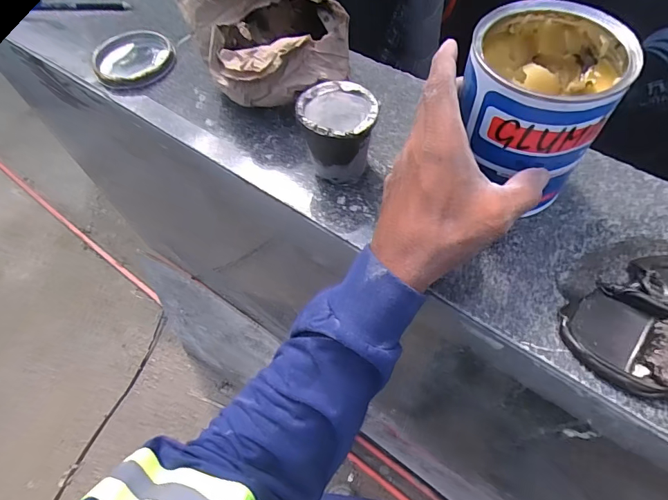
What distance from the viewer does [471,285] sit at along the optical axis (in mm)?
320

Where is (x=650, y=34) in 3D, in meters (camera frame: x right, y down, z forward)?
(0.960, -0.656, 1.269)

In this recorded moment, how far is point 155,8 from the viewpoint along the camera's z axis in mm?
557

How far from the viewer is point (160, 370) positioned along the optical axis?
4.995ft

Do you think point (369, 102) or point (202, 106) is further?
point (202, 106)

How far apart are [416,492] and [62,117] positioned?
1359 millimetres

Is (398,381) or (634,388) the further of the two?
(398,381)

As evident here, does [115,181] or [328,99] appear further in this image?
[115,181]

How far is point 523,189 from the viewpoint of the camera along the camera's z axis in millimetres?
269

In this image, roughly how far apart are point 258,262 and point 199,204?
0.386 metres

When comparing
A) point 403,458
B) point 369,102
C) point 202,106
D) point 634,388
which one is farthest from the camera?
point 403,458

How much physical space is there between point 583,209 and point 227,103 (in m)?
0.354

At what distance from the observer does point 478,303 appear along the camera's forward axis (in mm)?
313

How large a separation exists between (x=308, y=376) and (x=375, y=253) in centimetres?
10.2

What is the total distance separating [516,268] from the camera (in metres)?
0.326

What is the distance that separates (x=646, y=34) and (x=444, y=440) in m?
1.398

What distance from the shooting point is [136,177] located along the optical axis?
3.905ft

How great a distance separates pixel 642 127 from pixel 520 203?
1.637 metres

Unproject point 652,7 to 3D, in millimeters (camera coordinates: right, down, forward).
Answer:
(935, -714, 1227)

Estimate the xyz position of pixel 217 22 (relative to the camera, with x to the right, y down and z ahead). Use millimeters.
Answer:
(-106, -208, 382)

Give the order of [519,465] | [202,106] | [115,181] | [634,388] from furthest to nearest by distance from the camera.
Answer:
[519,465], [115,181], [202,106], [634,388]

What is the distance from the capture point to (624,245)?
33.1 centimetres

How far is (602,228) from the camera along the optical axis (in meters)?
0.341
